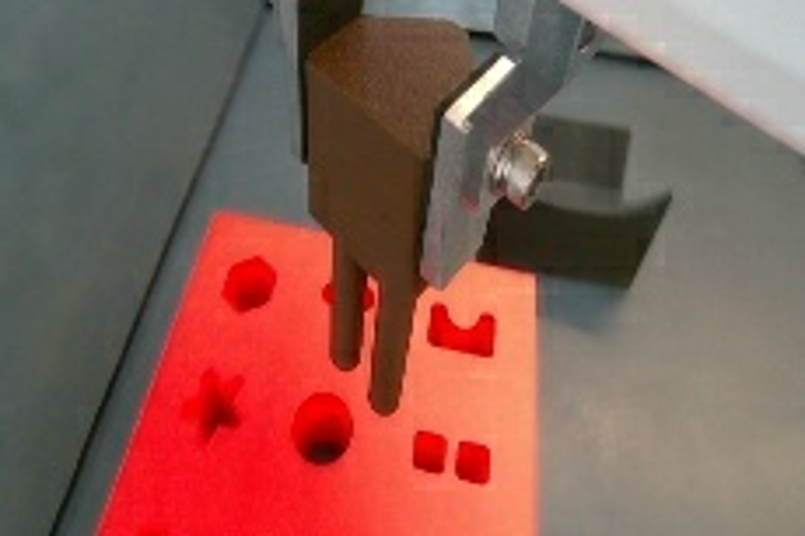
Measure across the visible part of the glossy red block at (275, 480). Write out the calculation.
True size: about 22.5 cm
Edges: (130, 450), (535, 535)
Size in the image = sqrt((535 - 130)^2 + (535 - 450)^2) = 414 px
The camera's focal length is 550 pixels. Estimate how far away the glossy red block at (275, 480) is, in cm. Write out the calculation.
Distance = focal length * true size / size in the image = 550 * 22.5 / 414 = 29.9 cm
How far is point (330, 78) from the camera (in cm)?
12.8
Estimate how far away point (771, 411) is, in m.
0.372
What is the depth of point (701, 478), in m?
0.351
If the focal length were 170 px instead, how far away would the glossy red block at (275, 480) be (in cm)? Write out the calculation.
Distance = focal length * true size / size in the image = 170 * 22.5 / 414 = 9.2 cm
